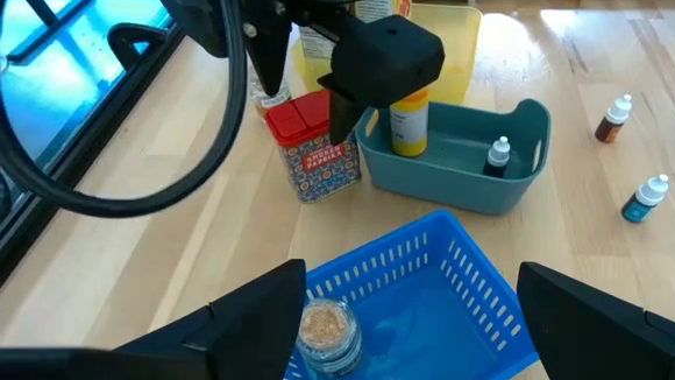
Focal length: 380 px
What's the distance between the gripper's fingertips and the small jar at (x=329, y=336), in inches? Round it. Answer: The small jar at (x=329, y=336) lies roughly 5 in from the fingertips.
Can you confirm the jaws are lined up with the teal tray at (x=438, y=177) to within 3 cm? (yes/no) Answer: no
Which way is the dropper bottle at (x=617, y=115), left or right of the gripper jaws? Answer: From the hand's current position, the dropper bottle at (x=617, y=115) is to the right.
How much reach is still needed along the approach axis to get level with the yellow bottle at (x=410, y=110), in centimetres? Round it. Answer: The approach-axis offset between the TCP and the yellow bottle at (x=410, y=110) is 24 cm.
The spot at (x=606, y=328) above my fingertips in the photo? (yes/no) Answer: No.
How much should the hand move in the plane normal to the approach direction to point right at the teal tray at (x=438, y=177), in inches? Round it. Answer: The alignment correction needed for the teal tray at (x=438, y=177) in the tool frame is 2 in to the right and 1 in down.
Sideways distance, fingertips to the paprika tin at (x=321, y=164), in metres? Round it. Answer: The horizontal offset in the image from the tool tip to the paprika tin at (x=321, y=164) is 0.06 m to the left.
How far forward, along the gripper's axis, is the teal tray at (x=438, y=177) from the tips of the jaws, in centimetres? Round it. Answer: Projected onto the approach axis, the distance from the fingertips to the teal tray at (x=438, y=177) comes to 20 cm.
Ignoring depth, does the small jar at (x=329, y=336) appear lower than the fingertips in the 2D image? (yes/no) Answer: Yes.
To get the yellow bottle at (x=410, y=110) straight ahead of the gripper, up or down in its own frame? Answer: In the gripper frame, pointing straight at the yellow bottle at (x=410, y=110) requires the gripper to move up.
